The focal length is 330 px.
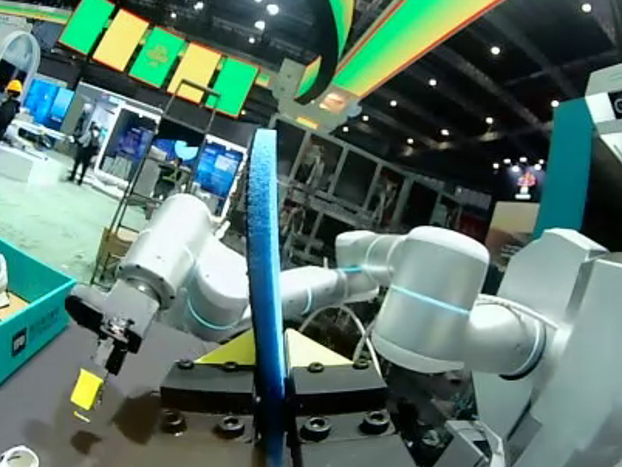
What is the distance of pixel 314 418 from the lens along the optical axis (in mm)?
72

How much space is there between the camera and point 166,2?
538.9 cm

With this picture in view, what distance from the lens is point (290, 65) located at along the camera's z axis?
6.96 m

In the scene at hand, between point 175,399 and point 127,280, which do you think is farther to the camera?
point 127,280

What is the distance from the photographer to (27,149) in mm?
3760

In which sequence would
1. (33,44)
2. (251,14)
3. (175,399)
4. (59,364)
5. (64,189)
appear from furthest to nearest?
(251,14) → (64,189) → (33,44) → (59,364) → (175,399)

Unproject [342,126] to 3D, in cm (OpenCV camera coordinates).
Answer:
(75.9, -249.3, 733.9)

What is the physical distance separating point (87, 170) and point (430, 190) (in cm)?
637.3

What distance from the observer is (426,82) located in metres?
5.99

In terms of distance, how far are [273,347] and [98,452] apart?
0.56 metres

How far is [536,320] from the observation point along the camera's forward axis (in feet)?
1.38

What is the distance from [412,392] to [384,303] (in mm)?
2844

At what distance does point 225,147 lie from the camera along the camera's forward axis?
6.75 m

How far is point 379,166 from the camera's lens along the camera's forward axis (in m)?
2.49

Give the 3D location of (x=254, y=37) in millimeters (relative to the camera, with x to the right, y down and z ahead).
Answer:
(-1227, -4412, 6384)

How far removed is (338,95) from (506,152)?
14.210 feet

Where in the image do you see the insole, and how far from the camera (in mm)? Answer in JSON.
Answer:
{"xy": [265, 245], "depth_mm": 86}

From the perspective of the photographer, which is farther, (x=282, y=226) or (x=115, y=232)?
(x=115, y=232)
